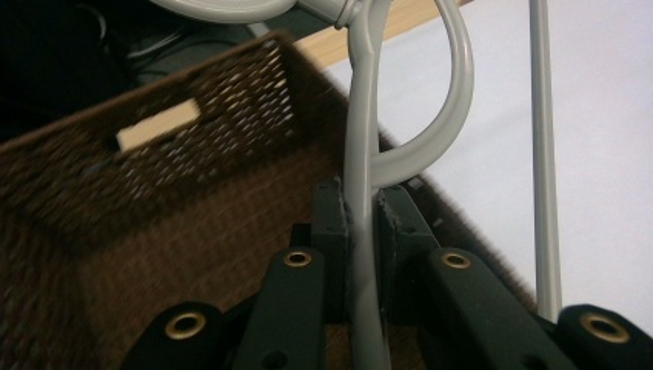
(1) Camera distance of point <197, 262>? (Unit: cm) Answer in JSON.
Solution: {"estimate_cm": 30.8}
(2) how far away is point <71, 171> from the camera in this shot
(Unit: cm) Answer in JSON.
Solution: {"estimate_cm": 27.8}
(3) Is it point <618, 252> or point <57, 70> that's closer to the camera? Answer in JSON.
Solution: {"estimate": "point <618, 252>"}
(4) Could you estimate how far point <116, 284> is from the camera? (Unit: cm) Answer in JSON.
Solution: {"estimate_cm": 30.1}
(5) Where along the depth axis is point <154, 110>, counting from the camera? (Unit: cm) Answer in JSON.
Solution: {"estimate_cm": 28.1}
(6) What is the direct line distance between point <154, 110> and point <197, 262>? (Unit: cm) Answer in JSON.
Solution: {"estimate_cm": 14.0}
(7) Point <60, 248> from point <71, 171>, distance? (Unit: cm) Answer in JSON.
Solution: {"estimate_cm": 7.6}
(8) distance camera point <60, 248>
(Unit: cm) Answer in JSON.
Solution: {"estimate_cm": 29.8}
